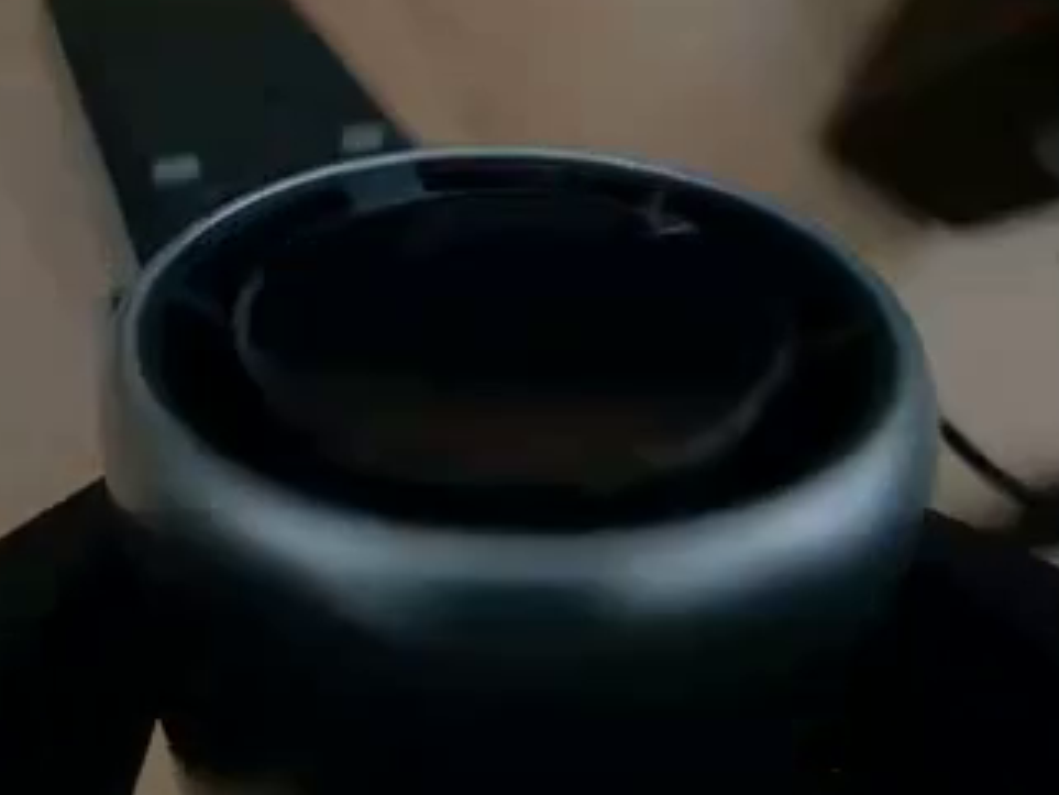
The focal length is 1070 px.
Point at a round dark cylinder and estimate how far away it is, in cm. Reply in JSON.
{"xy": [519, 394], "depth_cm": 7.9}
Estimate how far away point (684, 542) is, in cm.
6.3
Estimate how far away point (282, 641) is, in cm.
6.6
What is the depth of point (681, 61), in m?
0.229
